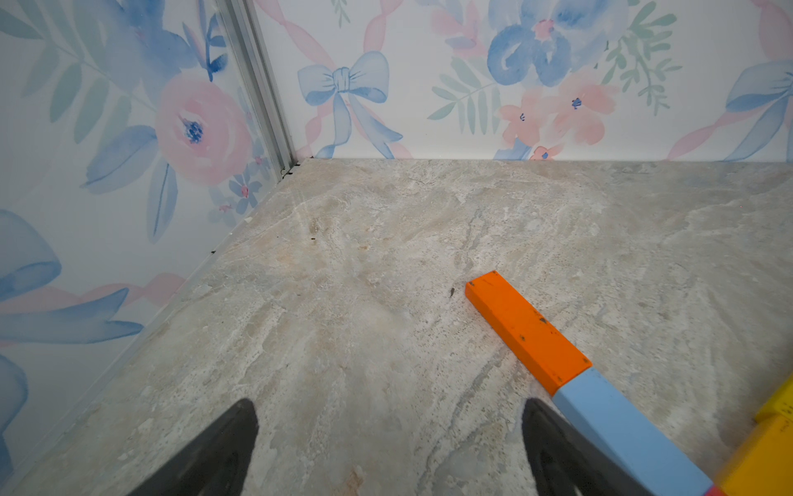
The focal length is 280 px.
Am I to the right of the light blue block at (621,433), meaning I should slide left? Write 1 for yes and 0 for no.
0
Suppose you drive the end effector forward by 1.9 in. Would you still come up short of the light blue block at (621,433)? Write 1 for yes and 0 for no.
0
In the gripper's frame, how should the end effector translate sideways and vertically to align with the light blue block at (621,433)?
4.7 in right, then 2.1 in down
